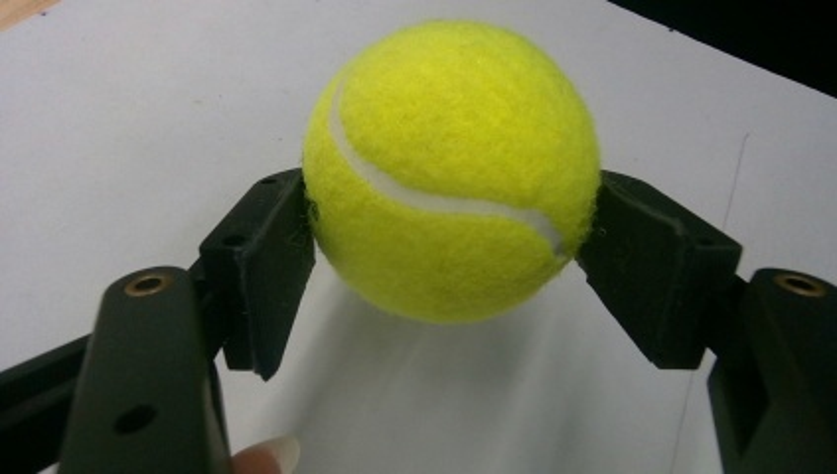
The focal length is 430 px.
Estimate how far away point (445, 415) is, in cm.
12.7
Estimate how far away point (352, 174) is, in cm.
7.0
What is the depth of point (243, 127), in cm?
17.0
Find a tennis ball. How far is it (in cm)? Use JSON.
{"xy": [451, 151], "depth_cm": 6.5}
